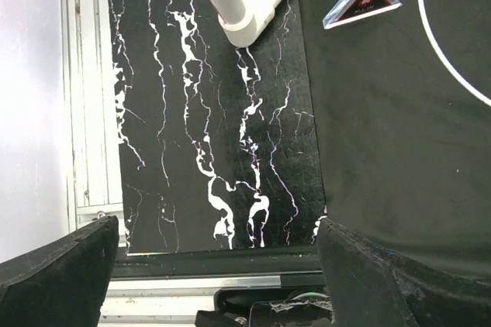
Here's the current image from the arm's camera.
**Question:** I want to know the distance between the gripper fingertips and the small triangle marker.
**Answer:** 10.8 inches.

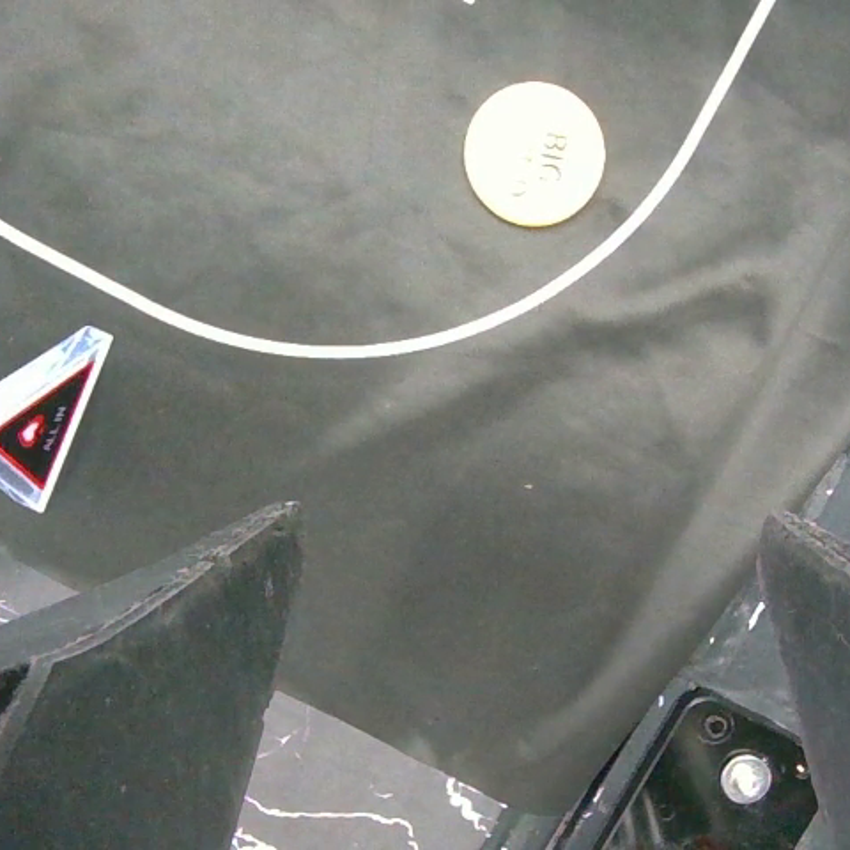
**Question:** I want to know the distance between the gripper fingertips and the yellow disc.
**Answer:** 6.9 inches.

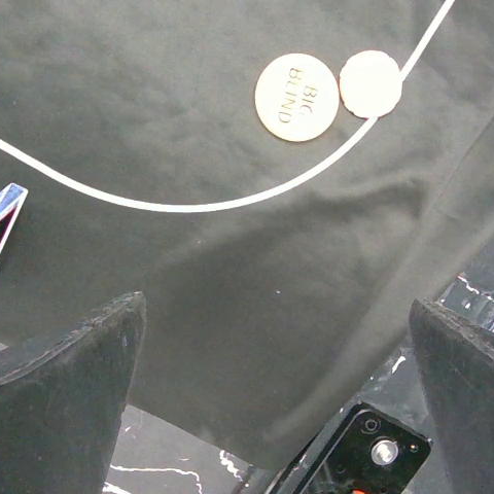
**Question:** I want to know the distance between the gripper fingertips and the yellow disc at (297, 86).
**Answer:** 6.5 inches.

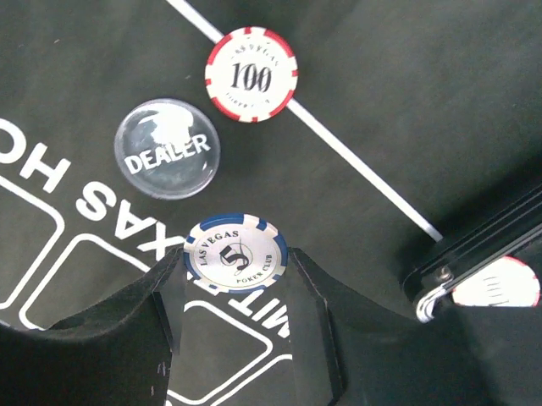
**Question:** I want to know the distance between the gripper fingertips and the chip at (252, 72).
**Answer:** 3.1 inches.

